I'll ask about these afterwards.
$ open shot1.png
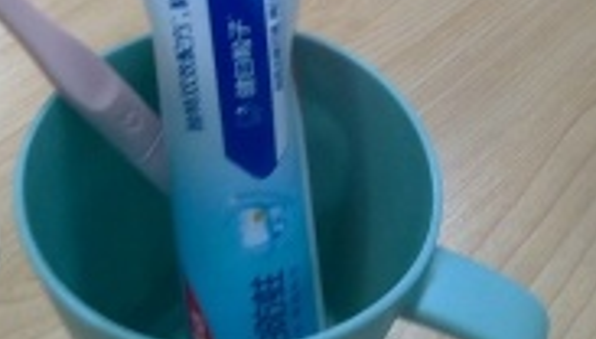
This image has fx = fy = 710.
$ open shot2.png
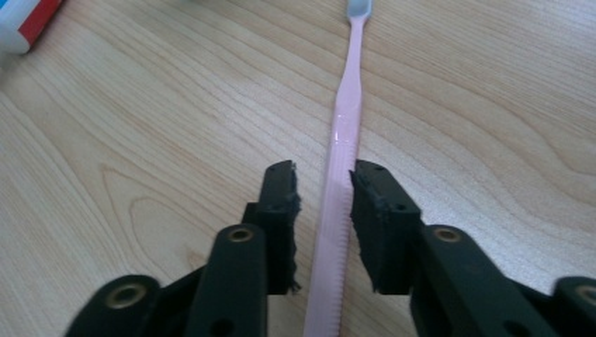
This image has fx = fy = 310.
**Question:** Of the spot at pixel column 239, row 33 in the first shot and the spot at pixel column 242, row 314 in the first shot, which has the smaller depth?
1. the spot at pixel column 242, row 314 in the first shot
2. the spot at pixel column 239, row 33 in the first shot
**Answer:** 2

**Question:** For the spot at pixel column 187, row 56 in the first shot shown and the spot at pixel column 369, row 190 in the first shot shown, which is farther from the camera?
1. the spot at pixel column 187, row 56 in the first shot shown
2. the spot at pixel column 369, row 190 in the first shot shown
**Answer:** 2

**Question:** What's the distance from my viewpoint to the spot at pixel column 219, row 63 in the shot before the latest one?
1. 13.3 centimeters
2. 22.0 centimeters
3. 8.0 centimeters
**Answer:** 1

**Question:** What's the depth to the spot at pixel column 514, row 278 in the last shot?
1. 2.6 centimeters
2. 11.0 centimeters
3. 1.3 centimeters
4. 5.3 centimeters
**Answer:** 2

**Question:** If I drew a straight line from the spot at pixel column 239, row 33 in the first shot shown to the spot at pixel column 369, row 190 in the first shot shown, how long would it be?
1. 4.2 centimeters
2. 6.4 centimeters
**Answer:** 2

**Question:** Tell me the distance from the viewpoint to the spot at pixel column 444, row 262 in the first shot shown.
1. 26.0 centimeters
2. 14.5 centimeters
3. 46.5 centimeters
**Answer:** 2

